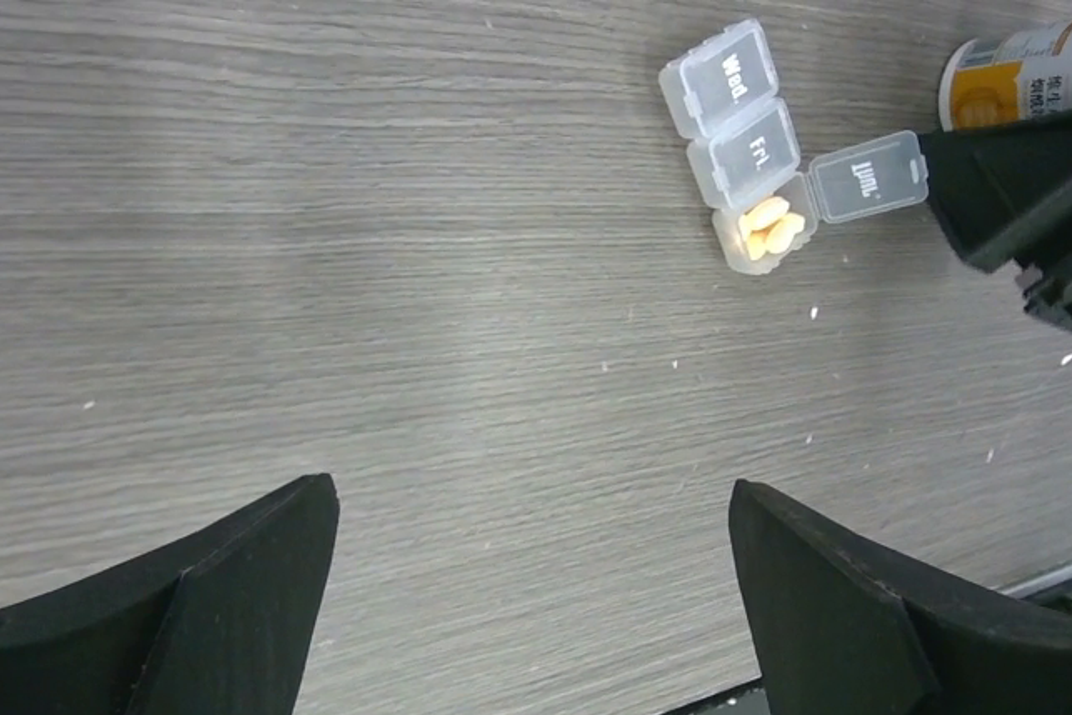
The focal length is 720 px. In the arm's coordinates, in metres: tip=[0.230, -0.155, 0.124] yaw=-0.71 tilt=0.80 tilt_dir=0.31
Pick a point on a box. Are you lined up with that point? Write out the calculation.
Box: at (739, 125)
Where the gripper would land if lowered vertically: (378, 394)
Offset right in the picture ≈ 0.130 m
Offset up in the picture ≈ 0.093 m
Picture right, in the arm's axes = (cos(yaw), sin(yaw)) = (cos(-0.71), sin(-0.71)) = (0.758, -0.652)
Picture up, in the arm's axes = (-sin(yaw), cos(yaw)) = (0.652, 0.758)
Move = offset right × picture right + offset up × picture up = 0.130 × (0.758, -0.652) + 0.093 × (0.652, 0.758) = (0.159, -0.014) m
Target = tip + move = (0.230, -0.155) + (0.159, -0.014) = (0.389, -0.169) m
Length of the move = √(0.159² + (-0.014)²) = 0.160 m
Lined up (within 0.02 m)? 0.160 ≥ 0.02, so no
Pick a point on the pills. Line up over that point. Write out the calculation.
Pills: at (764, 220)
Where the gripper would land if lowered vertically: (378, 394)
Offset right in the picture ≈ 0.153 m
Offset up in the picture ≈ 0.060 m
Picture right, in the arm's axes = (cos(yaw), sin(yaw)) = (cos(-0.71), sin(-0.71)) = (0.758, -0.652)
Picture up, in the arm's axes = (-sin(yaw), cos(yaw)) = (0.652, 0.758)
Move = offset right × picture right + offset up × picture up = 0.153 × (0.758, -0.652) + 0.060 × (0.652, 0.758) = (0.155, -0.054) m
Target = tip + move = (0.230, -0.155) + (0.155, -0.054) = (0.385, -0.209) m
Length of the move = √(0.155² + (-0.054)²) = 0.164 m
Already lined up (within 0.02 m)? 0.164 ≥ 0.02, so no
